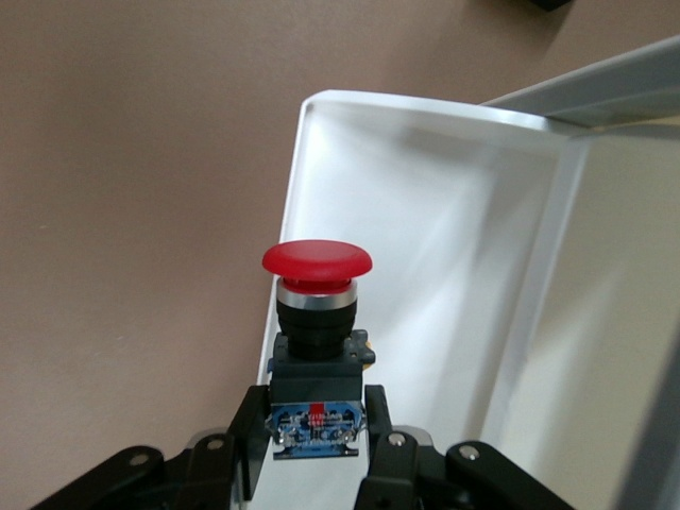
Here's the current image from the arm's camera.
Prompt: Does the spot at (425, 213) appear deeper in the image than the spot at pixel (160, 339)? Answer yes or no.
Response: no

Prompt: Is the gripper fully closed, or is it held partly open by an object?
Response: Partly open, around an object.

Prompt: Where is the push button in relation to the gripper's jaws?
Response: Held between the jaws.

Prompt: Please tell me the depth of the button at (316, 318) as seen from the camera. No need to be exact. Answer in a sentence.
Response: In this image, the depth of the button at (316, 318) is roughly 14 centimetres.

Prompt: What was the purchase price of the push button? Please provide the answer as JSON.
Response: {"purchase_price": null, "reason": "The price cannot be determined from the photo."}

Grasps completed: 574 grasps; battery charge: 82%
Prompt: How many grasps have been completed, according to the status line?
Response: A total of 574 grasps have been completed.

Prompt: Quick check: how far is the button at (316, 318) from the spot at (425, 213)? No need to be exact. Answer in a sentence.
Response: The real-world distance between the button at (316, 318) and the spot at (425, 213) is approximately 10 centimetres.

